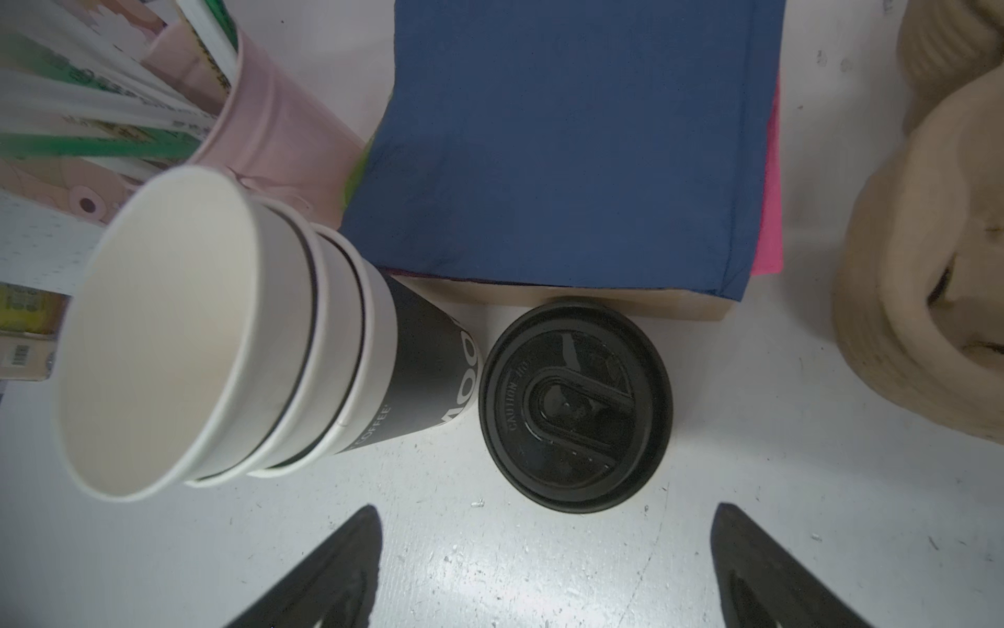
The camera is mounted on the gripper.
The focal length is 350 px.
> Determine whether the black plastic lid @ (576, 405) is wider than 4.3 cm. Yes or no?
Yes
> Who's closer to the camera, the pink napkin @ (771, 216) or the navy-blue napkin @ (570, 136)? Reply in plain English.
Weighing the pink napkin @ (771, 216) against the navy-blue napkin @ (570, 136) for camera distance, the nearer is the pink napkin.
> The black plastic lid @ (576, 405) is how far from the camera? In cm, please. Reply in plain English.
The camera is separated from the black plastic lid @ (576, 405) by 15.3 cm.
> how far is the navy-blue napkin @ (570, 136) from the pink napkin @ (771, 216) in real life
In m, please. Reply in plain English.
The vector from the pink napkin @ (771, 216) to the navy-blue napkin @ (570, 136) has a length of 0.090 m.
